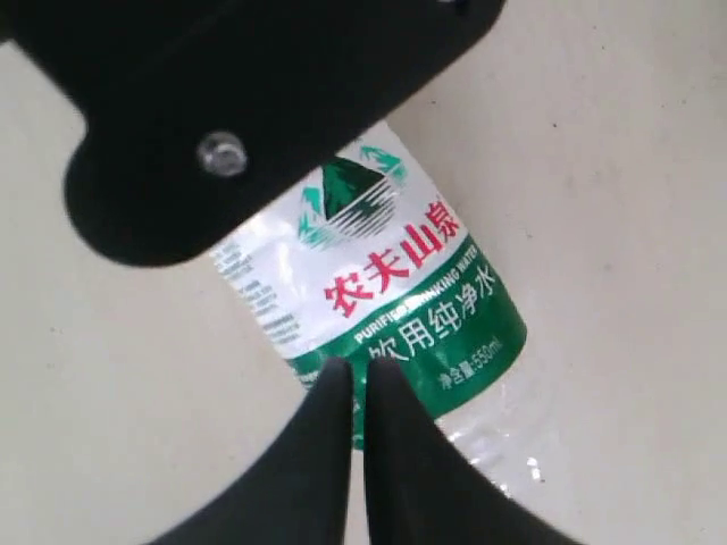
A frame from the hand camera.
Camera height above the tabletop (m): 0.21
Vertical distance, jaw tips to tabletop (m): 0.10
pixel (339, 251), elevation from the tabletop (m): 0.05
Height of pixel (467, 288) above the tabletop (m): 0.04
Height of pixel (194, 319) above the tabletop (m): 0.00
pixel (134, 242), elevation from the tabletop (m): 0.12
